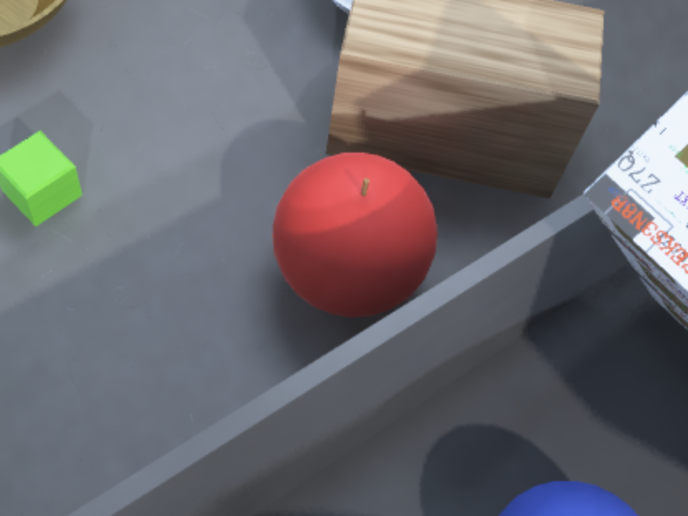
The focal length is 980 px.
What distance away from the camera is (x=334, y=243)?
1.360 feet

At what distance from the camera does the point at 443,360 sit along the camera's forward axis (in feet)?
1.342

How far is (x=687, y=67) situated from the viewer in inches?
22.37

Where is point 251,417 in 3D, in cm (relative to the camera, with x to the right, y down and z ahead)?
(-3.0, 5.1, 31.4)

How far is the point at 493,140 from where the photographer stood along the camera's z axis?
18.84 inches

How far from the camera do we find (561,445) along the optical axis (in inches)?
17.50

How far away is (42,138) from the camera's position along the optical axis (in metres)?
0.467

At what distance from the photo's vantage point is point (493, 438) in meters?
0.443

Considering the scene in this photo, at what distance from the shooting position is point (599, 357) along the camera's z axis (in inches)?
18.43

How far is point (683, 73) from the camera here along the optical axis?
1.855 feet
